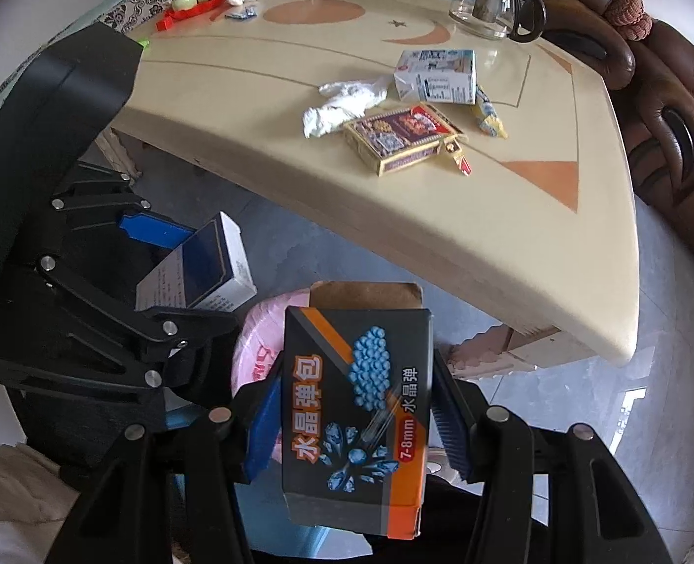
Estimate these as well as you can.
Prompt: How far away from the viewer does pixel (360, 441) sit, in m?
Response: 0.089

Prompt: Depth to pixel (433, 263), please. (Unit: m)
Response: 0.272

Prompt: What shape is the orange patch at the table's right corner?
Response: It is a triangle.

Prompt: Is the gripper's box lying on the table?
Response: No, it's held off the table.

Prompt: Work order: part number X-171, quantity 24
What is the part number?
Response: It's X-171.

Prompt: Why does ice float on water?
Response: Ice floats because it is less dense than liquid water.

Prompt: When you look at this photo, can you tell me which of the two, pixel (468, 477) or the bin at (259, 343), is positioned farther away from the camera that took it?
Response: bin at (259, 343)

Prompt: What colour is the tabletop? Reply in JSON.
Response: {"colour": "cream"}

